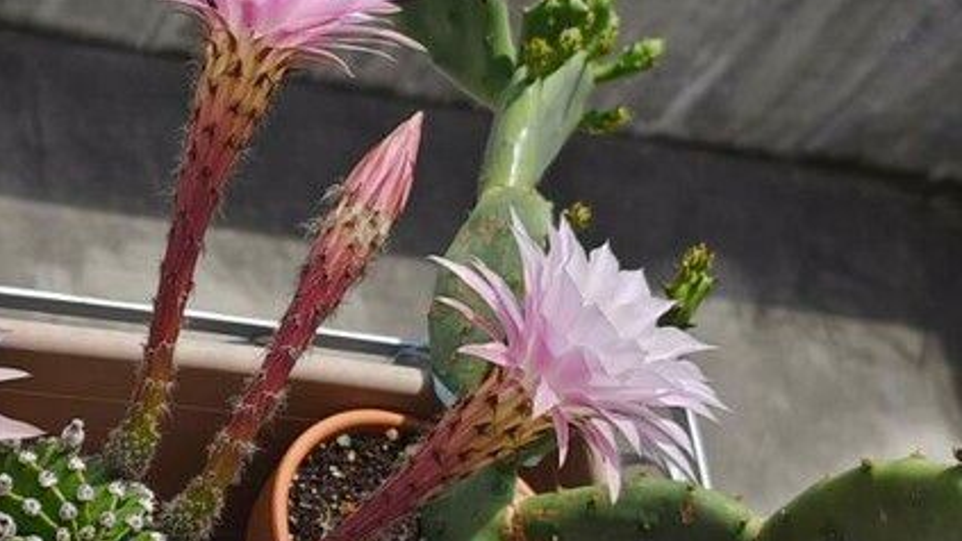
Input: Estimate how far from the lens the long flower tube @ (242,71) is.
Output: 76.8 centimetres
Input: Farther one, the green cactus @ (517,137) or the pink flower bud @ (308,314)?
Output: the green cactus
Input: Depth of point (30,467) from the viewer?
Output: 74.9 centimetres
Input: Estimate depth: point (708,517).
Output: 84.7 centimetres
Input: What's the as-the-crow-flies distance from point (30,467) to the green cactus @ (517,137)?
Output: 24.9 centimetres
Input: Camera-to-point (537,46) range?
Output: 89.1 centimetres
